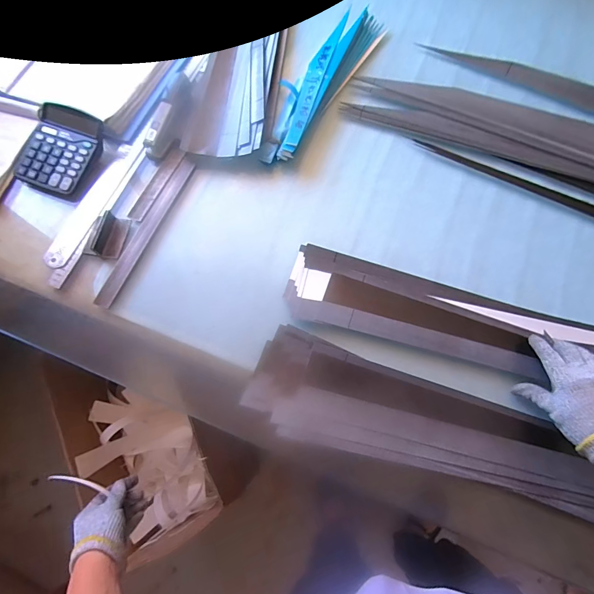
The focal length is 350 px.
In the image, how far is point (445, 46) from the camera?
0.76m

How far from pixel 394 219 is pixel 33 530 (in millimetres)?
1456

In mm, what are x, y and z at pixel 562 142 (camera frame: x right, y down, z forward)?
(479, -280, 620)

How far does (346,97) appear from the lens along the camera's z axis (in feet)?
2.24

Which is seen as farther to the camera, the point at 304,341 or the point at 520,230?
the point at 520,230

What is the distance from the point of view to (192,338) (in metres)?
0.54

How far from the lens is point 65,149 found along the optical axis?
24.69 inches

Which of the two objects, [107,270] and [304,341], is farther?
[107,270]

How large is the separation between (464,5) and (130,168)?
838 mm

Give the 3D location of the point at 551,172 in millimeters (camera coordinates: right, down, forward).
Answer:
(465, -228, 627)

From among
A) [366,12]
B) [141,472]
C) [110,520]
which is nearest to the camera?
[110,520]

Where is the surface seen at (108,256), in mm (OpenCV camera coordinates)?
(-304, -66, 575)

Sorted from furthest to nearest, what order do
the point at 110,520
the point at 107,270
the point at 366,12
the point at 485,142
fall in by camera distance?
the point at 366,12 > the point at 485,142 > the point at 107,270 > the point at 110,520

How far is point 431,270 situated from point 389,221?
113 mm

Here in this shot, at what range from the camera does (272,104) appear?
0.68 metres

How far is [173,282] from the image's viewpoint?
569 mm

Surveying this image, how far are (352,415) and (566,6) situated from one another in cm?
105.3

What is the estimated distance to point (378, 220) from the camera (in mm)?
605

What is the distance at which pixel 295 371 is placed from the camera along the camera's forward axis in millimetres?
496

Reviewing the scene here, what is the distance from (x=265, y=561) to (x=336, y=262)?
3.479 ft

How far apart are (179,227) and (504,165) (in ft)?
1.92

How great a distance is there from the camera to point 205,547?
43.84 inches

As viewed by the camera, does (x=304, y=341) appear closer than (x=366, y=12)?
Yes
